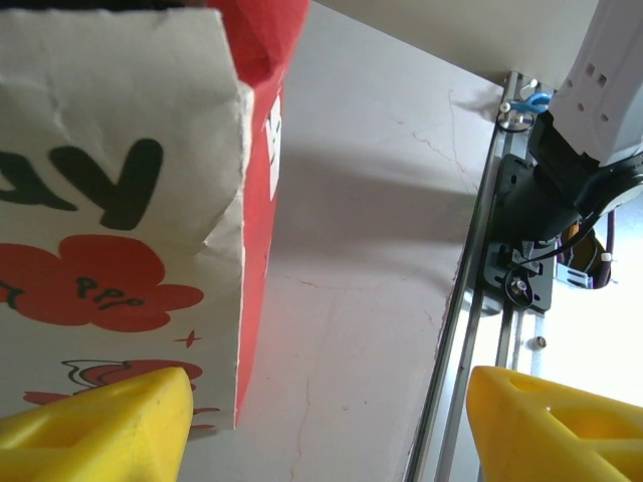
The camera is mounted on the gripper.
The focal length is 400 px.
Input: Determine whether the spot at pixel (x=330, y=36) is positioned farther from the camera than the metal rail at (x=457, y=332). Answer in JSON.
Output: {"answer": true}
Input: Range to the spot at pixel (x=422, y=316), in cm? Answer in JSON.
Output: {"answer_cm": 33.4}
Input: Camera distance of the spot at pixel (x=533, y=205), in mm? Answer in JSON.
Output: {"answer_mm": 362}
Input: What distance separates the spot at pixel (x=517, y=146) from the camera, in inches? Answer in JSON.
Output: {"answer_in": 19.5}
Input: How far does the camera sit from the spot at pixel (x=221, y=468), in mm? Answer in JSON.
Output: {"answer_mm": 244}
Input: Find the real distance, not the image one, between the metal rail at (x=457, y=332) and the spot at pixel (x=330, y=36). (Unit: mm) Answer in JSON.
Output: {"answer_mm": 426}
